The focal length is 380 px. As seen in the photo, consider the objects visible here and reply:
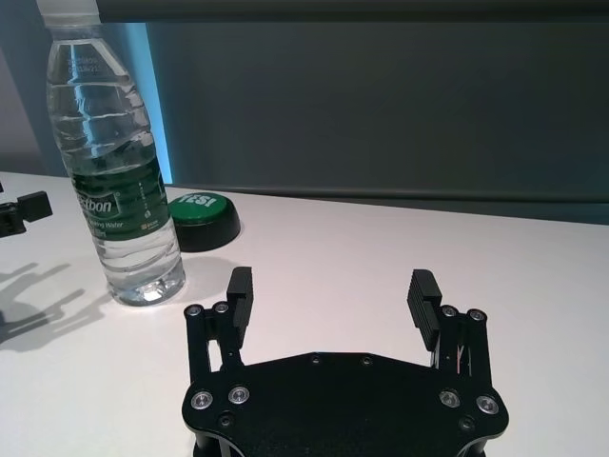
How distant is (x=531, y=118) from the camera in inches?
27.75

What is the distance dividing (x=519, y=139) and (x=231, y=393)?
799mm

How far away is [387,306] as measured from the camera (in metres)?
0.318

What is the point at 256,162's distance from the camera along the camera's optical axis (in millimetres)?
917

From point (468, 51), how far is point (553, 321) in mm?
563

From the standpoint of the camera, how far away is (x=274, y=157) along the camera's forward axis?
0.898 meters

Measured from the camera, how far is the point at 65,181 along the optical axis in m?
0.557

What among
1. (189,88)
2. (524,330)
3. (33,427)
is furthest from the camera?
(189,88)

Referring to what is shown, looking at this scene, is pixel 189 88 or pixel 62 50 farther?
pixel 189 88

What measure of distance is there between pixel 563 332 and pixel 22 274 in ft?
1.583

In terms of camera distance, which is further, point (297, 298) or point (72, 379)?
point (297, 298)

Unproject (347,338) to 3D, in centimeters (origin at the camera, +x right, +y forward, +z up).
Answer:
(3.2, 28.8, -8.1)

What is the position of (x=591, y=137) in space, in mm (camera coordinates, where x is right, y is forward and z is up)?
(535, 697, 178)

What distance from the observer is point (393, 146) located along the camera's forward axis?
0.806 meters

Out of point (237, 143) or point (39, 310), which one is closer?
point (39, 310)

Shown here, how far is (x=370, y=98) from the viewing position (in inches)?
30.21

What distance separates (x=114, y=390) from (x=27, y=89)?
559 mm

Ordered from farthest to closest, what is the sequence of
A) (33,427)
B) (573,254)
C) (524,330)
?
(573,254), (524,330), (33,427)

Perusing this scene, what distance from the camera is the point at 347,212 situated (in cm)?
46.3

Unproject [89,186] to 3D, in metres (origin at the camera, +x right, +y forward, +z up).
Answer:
(-0.151, 0.259, 0.032)

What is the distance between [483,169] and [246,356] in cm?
69.3

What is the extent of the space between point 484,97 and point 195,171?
0.692 metres

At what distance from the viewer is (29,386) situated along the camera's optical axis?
0.252m
